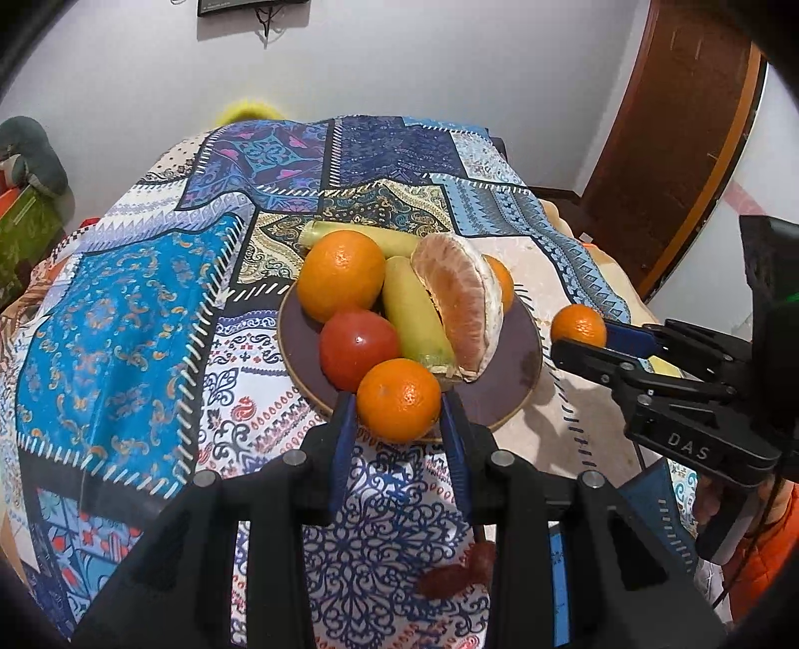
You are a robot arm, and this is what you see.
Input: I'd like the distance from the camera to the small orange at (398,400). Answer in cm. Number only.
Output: 11.1
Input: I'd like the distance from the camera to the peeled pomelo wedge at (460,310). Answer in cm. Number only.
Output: 19.6
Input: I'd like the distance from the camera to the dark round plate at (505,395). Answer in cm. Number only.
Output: 18.9
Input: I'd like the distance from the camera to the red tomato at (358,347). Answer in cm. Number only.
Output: 16.2
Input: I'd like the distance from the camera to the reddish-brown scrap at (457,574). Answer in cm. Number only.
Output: 11.9
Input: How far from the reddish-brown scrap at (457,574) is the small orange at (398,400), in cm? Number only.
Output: 11.0
